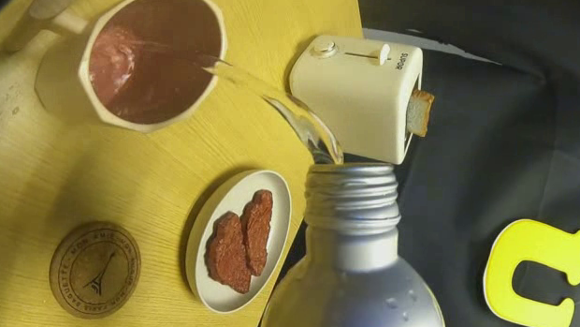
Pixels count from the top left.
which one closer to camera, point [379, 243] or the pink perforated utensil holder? Not in the image.
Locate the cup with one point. [152, 59]
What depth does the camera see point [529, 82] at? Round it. 69 centimetres.
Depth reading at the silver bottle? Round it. 7 centimetres.
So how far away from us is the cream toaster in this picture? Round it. 36 centimetres.
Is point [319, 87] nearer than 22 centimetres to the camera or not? No.
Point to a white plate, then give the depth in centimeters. [239, 243], 37 centimetres
